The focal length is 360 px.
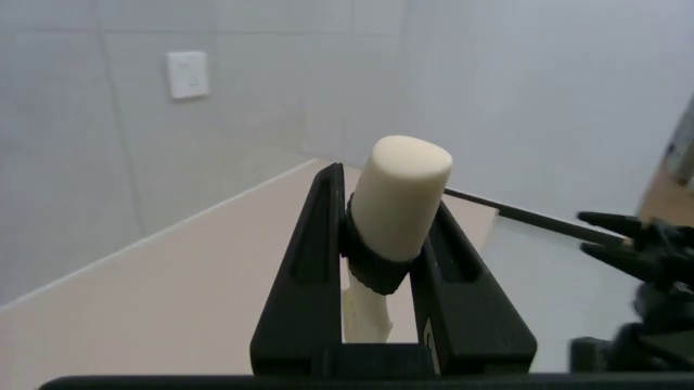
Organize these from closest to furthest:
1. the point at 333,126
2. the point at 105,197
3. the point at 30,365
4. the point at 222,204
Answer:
the point at 30,365
the point at 105,197
the point at 222,204
the point at 333,126

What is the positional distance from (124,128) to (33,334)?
1.141ft

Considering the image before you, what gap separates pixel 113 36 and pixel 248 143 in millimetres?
388

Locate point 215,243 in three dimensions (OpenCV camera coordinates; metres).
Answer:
(-0.276, 0.094, 0.760)

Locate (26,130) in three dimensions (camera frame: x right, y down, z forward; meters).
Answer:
(-0.456, -0.099, 0.510)

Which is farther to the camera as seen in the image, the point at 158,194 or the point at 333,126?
the point at 333,126

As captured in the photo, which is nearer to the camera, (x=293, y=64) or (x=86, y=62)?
(x=86, y=62)

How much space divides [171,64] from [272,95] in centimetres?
30.6

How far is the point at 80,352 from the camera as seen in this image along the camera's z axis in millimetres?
487

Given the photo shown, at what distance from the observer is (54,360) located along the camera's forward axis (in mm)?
474

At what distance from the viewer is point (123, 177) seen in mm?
652

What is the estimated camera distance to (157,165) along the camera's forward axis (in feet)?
2.327

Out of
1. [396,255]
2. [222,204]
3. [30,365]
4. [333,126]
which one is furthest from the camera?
[333,126]

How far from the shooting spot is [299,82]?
104.0 cm

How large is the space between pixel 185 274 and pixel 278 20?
2.144ft

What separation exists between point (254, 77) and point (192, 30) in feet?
0.646

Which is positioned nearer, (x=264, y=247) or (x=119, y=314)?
(x=119, y=314)

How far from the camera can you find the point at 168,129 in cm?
71.3

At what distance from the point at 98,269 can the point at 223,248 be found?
22.2 centimetres

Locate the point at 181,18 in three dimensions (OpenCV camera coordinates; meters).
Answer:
(-0.311, -0.345, 0.677)

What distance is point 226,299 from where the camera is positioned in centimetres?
60.6

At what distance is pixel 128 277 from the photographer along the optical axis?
0.635 m

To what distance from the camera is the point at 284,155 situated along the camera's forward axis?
3.565ft
